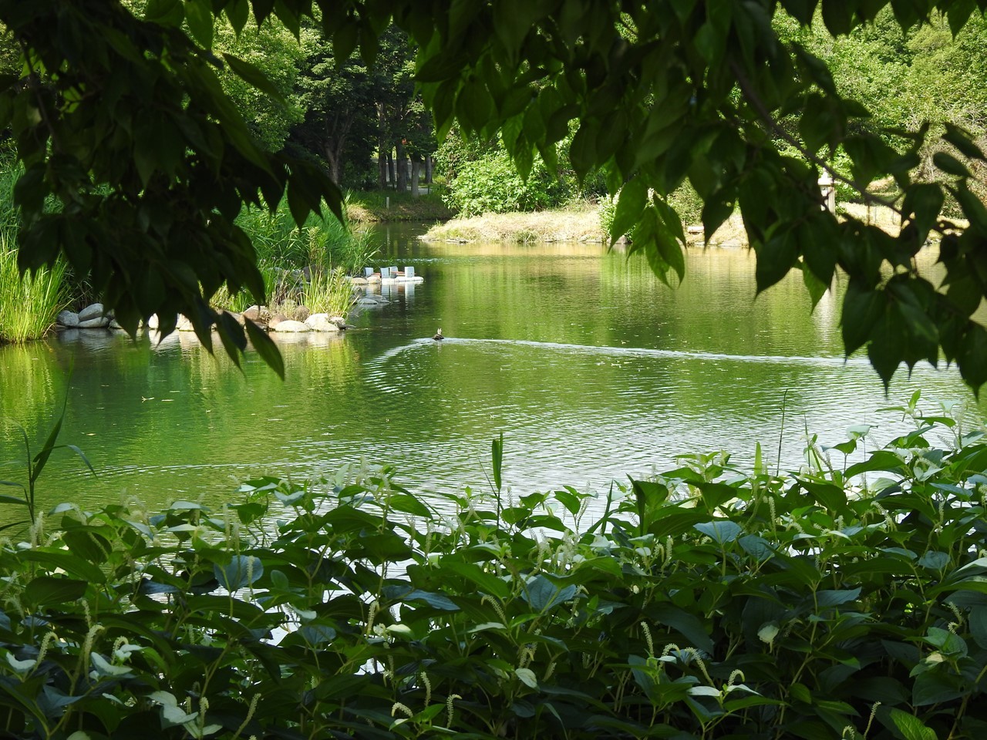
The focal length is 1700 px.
So how far away from us is the broad green leaf at column 420, row 597 in this picture? 2.56 m
